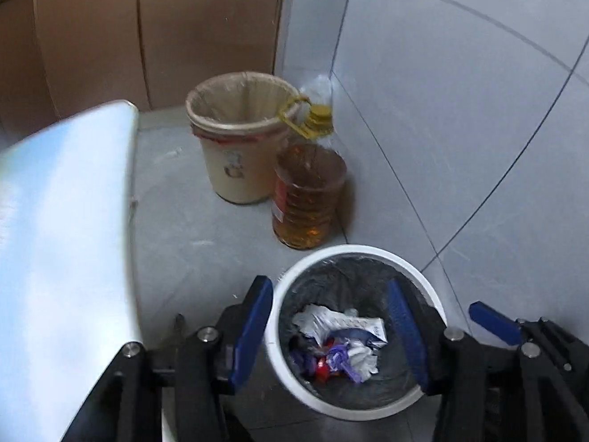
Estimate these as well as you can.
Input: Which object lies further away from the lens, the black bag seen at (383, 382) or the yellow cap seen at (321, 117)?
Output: yellow cap
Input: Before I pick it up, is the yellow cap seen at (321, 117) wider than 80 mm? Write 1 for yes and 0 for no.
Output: 0
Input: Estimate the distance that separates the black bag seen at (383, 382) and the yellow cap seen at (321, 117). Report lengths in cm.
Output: 46.2
